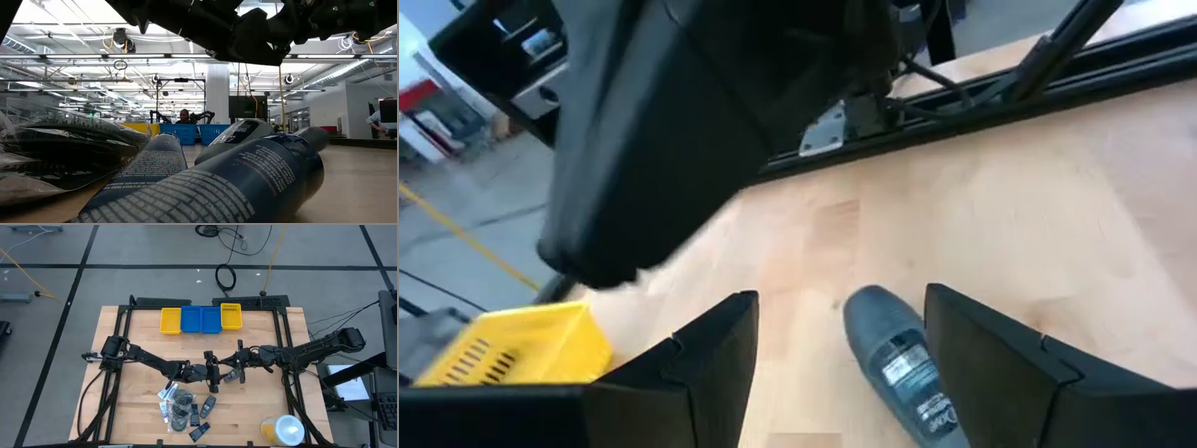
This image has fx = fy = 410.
Operator: How far should I advance the hand so its fingertips are level with the dark grey mini bottle near (x=902, y=363)?
a. 110 mm
b. 164 mm
c. 73 mm
Robot: c. 73 mm
Operator: Tell me the horizontal and vertical moves to align the end effector with the dark grey mini bottle near (x=902, y=363).
a. right by 41 mm, then up by 80 mm
b. left by 41 mm, then up by 80 mm
c. left by 41 mm, then down by 80 mm
d. right by 41 mm, then down by 80 mm
Robot: d. right by 41 mm, then down by 80 mm
